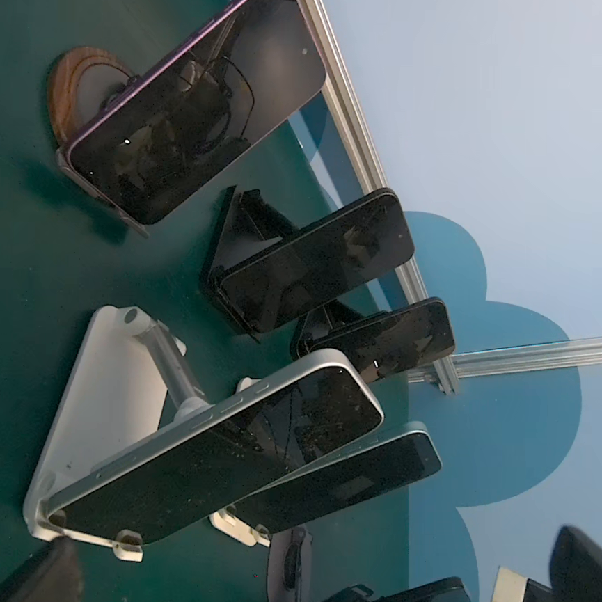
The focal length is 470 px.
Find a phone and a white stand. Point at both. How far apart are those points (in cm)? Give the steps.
Phone: pixel (173, 129), depth ≈ 24.9 cm
White stand: pixel (108, 414), depth ≈ 24.5 cm
Difference across the image ≈ 14.4 cm
Depth difference = 24.9 − 24.5 = 0.4 cm
Total distance = √(difference across the image² + depth difference²) = √(14.4² + 0.4²) = 14.4 cm
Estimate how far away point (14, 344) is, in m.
0.214
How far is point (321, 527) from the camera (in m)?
0.463
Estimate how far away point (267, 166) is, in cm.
47.5
